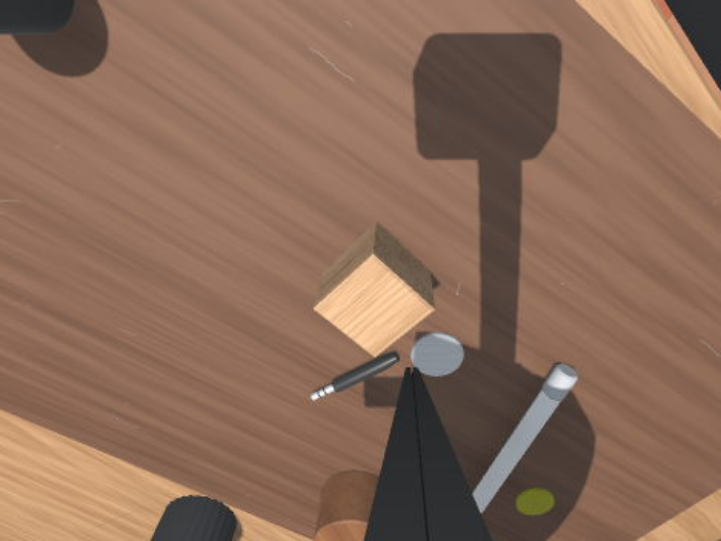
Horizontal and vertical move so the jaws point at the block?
13mm left; 37mm up
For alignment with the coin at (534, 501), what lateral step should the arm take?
75mm right
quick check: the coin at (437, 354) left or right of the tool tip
right
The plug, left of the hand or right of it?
left
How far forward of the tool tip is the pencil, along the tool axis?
22mm
